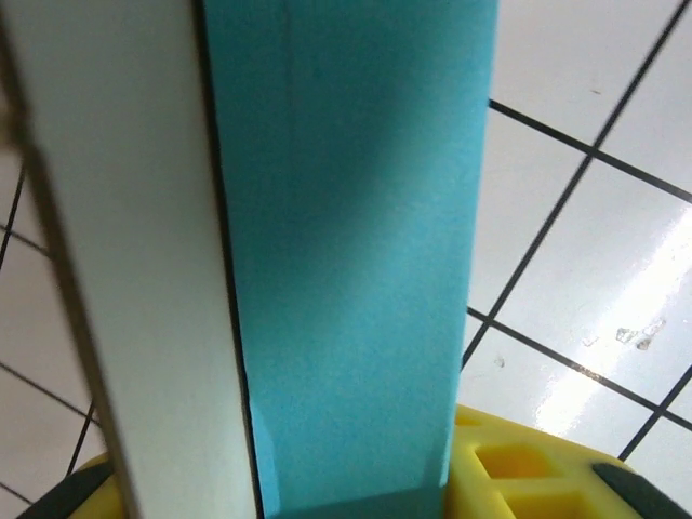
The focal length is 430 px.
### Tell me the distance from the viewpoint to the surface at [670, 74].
approx. 195mm

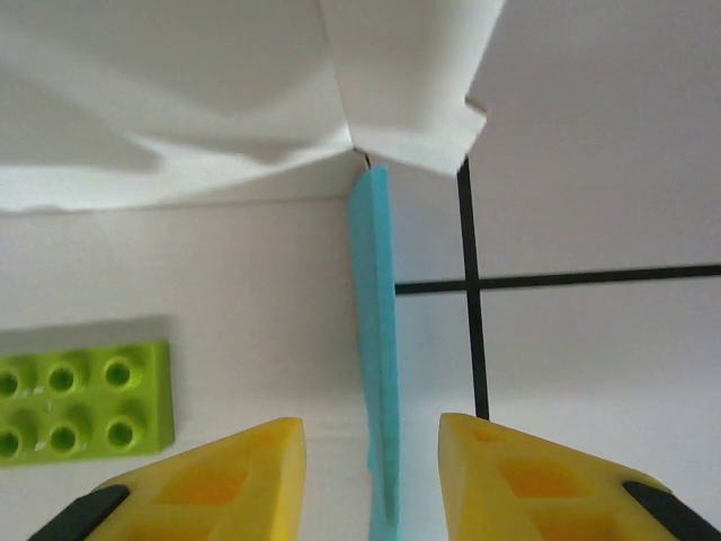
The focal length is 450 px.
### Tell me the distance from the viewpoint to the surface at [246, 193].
approx. 142mm

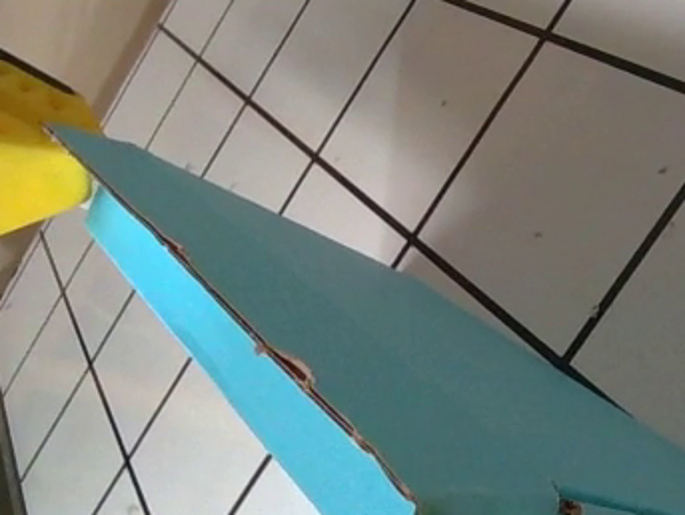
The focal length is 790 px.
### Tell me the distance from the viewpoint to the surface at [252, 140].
approx. 472mm

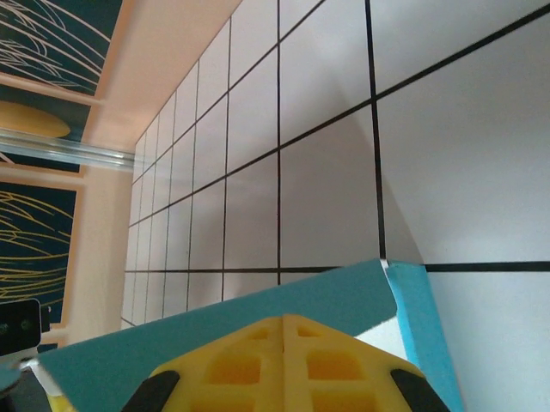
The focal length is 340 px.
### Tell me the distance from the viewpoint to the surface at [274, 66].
approx. 305mm

